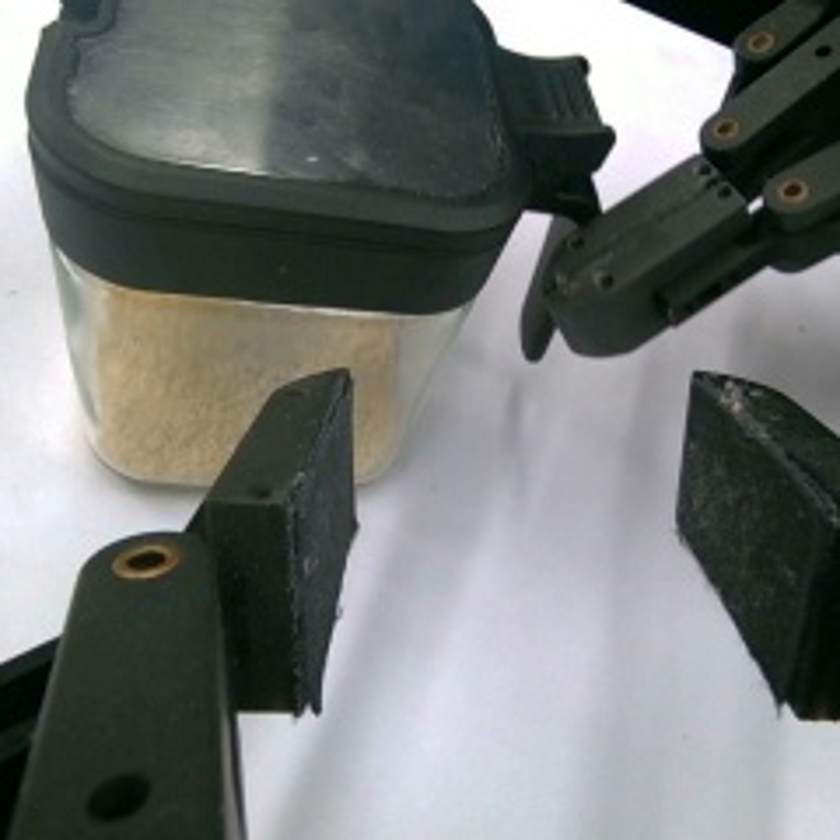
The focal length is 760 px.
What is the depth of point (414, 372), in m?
0.145
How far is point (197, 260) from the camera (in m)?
0.113
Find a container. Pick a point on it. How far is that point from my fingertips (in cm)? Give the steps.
Where the fingertips would meet: pixel (513, 463), depth ≈ 11.2 cm
Container: pixel (288, 180), depth ≈ 11.1 cm
Ahead = object depth − fingertip depth = 11.1 − 11.2 = -0.1 cm
Right of the fingertips ≈ -3.3 cm
Down from the fingertips ≈ -4.1 cm
Distance = √(ahead² + right² + down²) = √((-0.1)² + (-3.3)² + (-4.1)²) = 5.3 cm
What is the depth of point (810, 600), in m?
0.076
